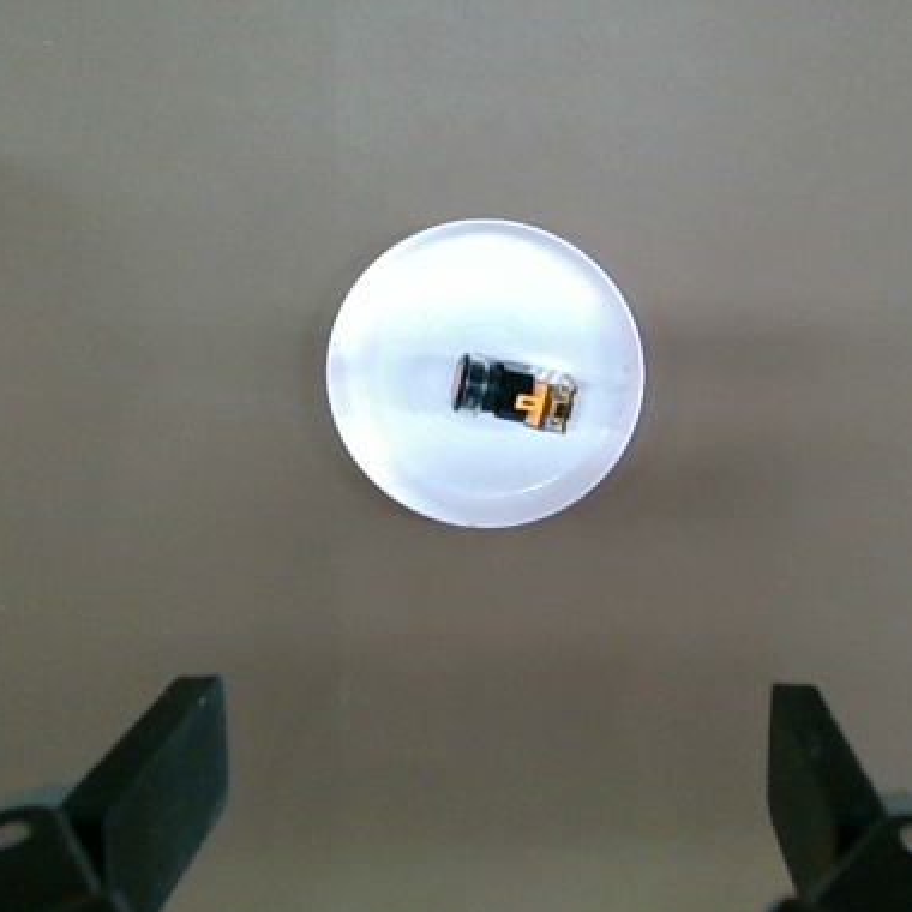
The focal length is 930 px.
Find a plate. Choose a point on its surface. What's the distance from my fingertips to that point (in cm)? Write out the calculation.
Where the fingertips would meet: at (506, 707), depth ≈ 16.4 cm
Plate: at (500, 291), depth ≈ 54.9 cm
Ahead = object depth − fingertip depth = 54.9 − 16.4 = 38.5 cm
Right of the fingertips ≈ -2.9 cm
Down from the fingertips ≈ -10.6 cm
Total distance = √(ahead² + right² + down²) = √(38.5² + (-2.9)² + (-10.6)²) = 40.0 cm
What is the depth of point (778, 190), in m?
0.545
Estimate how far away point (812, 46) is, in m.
0.529
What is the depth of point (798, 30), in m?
0.527
